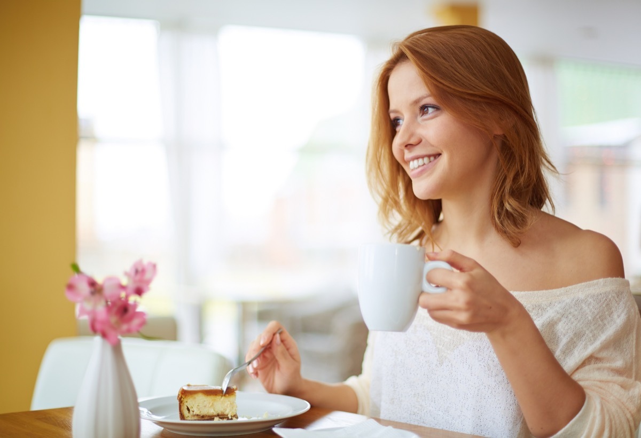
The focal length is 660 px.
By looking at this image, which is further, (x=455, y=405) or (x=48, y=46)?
(x=48, y=46)

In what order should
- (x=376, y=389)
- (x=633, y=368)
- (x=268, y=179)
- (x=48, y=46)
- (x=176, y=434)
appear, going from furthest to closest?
(x=268, y=179) → (x=48, y=46) → (x=376, y=389) → (x=633, y=368) → (x=176, y=434)

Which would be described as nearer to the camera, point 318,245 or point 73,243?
point 73,243

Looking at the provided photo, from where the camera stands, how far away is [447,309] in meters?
0.87

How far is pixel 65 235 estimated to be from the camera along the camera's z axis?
251 cm

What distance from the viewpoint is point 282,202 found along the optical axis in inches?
268

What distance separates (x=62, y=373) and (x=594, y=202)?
7806 mm

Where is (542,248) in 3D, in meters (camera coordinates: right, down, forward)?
(0.46, 0.06, 1.35)

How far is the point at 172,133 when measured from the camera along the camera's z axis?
5.97 metres

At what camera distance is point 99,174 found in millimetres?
6043

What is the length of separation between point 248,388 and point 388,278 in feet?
15.4

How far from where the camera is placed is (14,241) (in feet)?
8.02

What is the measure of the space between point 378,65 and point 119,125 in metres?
4.94

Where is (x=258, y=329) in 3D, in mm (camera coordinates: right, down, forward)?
(-556, 991, 5867)

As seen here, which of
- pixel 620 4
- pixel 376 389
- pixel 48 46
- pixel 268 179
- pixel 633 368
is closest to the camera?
pixel 633 368

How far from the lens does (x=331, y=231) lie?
6.80 meters

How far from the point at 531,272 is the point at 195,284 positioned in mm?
4855

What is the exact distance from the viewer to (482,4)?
18.1 feet

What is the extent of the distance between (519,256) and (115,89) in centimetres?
541

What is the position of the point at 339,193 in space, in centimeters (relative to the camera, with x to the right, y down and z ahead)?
(20, -27, 685)

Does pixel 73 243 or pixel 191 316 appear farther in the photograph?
pixel 191 316

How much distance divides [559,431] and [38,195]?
2084 millimetres

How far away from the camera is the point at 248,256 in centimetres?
659
